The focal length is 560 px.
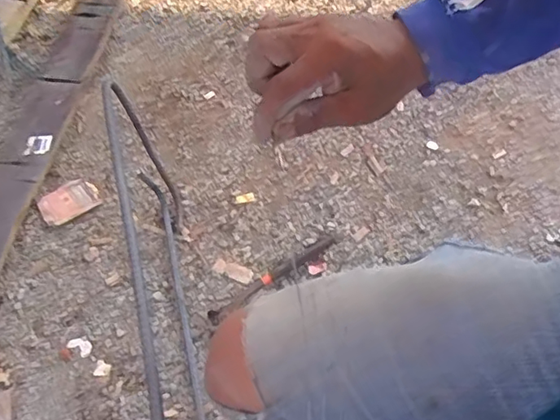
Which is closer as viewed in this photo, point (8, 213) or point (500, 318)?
point (500, 318)

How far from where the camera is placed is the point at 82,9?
1.113 m

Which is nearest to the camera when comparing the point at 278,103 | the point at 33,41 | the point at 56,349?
the point at 278,103

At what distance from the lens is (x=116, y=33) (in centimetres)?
111.0

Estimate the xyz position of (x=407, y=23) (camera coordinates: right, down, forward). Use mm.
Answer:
(93, -136, 410)

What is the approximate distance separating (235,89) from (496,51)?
0.675 meters

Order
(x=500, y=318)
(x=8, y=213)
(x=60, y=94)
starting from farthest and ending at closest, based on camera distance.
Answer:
(x=60, y=94), (x=8, y=213), (x=500, y=318)

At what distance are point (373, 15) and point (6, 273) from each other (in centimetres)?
85.7

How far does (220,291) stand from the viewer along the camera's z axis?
2.580 feet

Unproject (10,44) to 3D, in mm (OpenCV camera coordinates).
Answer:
(-513, -316, 1051)

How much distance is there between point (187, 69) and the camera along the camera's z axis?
107.0 centimetres

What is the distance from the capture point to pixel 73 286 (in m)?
0.791

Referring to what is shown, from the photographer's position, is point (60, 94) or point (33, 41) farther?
point (33, 41)

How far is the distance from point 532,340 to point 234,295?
1.455 feet

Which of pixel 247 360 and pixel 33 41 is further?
pixel 33 41

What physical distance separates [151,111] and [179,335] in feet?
1.438

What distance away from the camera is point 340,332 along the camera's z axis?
1.486ft

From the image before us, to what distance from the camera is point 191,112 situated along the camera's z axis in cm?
100.6

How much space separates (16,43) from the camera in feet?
3.472

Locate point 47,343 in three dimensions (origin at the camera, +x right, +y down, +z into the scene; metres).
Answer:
(-0.312, 0.180, 0.741)

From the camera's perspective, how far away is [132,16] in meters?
1.147

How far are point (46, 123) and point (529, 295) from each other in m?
0.803

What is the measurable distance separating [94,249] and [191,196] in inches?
6.71
